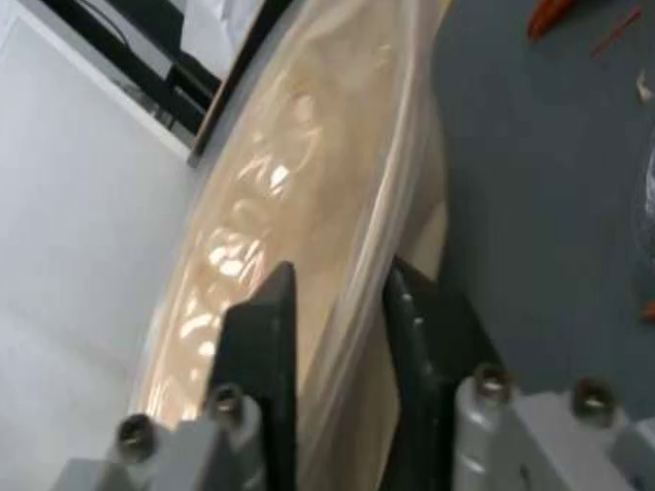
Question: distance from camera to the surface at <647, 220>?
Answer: Approximately 13.6 cm.

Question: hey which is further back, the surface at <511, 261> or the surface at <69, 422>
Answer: The surface at <69, 422> is the more distant one.

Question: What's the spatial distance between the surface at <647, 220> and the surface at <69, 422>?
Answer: Looks like 47.4 cm.

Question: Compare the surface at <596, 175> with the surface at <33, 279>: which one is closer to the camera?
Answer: The surface at <596, 175> is nearer.

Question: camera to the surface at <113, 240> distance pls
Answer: 40.1 cm or so.

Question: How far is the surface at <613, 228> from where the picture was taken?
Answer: I'd say 14.6 cm.

